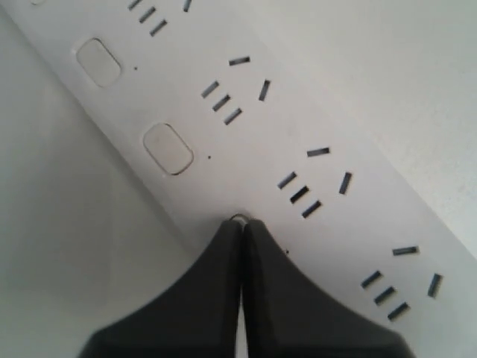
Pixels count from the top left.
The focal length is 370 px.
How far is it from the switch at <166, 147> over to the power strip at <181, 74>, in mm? ~26 mm
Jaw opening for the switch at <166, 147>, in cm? ~1.2 cm
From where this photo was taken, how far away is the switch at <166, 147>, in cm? ~12.9 cm
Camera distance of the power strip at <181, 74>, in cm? ~12.9 cm
